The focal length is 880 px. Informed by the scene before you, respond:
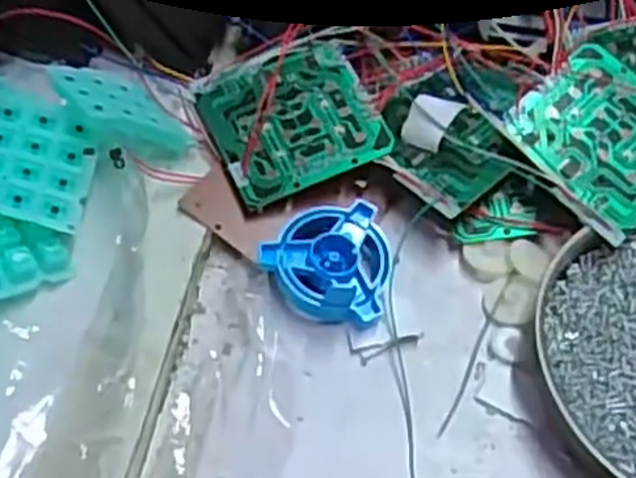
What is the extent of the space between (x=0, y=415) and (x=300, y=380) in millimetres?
114

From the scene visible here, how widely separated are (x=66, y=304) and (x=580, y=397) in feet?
0.68

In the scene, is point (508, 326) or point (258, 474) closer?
point (258, 474)

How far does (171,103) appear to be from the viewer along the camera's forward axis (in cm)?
42.4

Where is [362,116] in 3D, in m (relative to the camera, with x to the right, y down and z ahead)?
(0.020, -0.056, 0.398)

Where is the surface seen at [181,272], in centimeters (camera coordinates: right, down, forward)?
(-5.7, 1.4, 36.5)

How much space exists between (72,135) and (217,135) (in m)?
0.06

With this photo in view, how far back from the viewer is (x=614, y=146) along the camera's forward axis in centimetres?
38.1

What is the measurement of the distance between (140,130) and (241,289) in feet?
0.27

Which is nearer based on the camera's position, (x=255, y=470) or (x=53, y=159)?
(x=255, y=470)

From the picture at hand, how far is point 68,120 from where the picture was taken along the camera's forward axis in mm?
378

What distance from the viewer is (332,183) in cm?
39.7

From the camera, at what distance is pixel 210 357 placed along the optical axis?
0.35 meters

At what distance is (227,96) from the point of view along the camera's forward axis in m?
0.40

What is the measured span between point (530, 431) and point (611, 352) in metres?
0.05

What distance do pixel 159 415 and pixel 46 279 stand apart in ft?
0.24

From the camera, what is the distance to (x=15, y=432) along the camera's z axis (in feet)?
1.04

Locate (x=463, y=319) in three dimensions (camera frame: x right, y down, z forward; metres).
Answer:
(0.060, 0.033, 0.365)

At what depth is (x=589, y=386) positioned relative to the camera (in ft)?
1.14

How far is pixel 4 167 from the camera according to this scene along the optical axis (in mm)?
355

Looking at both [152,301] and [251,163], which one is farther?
[251,163]
